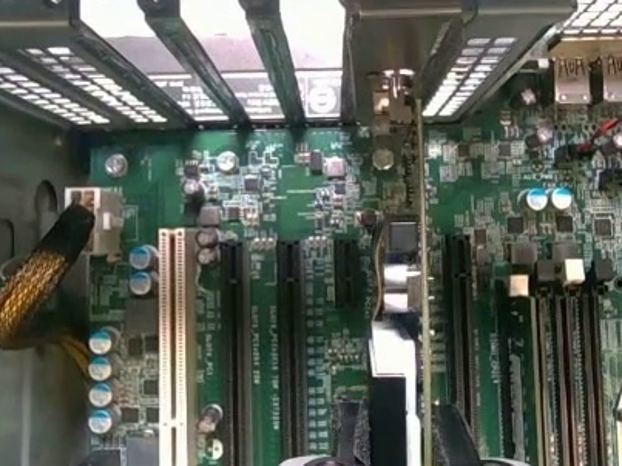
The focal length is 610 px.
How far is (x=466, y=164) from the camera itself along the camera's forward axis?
22.7cm

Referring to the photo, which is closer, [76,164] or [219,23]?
[219,23]

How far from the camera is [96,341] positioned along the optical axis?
0.223 m

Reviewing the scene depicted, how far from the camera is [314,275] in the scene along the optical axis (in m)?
0.228

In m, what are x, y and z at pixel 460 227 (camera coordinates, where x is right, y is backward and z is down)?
(0.056, -0.226, -0.002)

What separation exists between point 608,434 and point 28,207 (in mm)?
219

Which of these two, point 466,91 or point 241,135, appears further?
point 241,135

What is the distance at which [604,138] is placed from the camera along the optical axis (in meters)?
0.222

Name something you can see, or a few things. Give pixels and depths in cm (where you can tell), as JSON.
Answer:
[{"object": "green motherboard", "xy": [598, 201], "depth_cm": 22.4}, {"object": "gpu", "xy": [397, 278]}]

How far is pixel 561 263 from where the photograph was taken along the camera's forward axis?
216 mm

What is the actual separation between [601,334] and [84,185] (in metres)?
0.201

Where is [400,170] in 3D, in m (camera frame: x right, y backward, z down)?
(0.034, -0.228, -0.024)

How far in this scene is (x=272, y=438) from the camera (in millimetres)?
226

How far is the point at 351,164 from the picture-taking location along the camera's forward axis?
22.9cm

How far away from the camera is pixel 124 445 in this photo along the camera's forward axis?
0.228 metres

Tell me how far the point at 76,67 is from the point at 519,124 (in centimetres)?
15.7

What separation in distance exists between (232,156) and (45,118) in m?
0.065

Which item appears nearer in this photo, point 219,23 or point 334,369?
point 219,23
